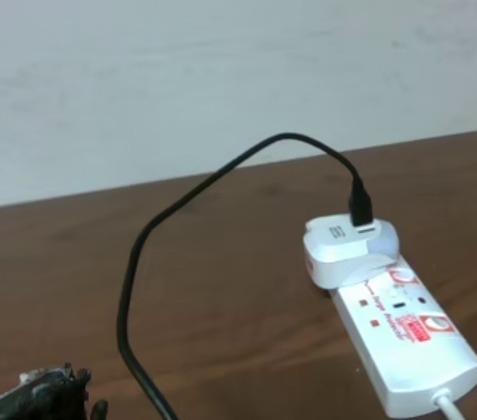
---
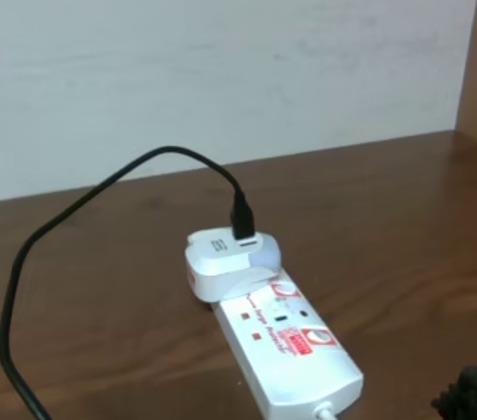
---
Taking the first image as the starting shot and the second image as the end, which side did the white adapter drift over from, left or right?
right
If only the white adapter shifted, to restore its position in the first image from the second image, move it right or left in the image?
right
